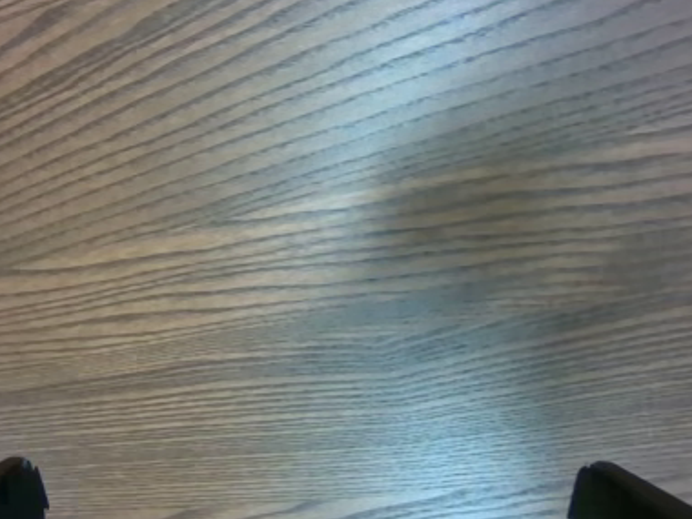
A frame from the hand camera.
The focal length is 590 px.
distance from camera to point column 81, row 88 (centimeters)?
approximately 28.8 cm

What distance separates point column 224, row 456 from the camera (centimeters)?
approximately 32.7 cm

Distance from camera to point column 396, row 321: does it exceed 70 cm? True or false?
false

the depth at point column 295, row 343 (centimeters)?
approximately 30.3 cm

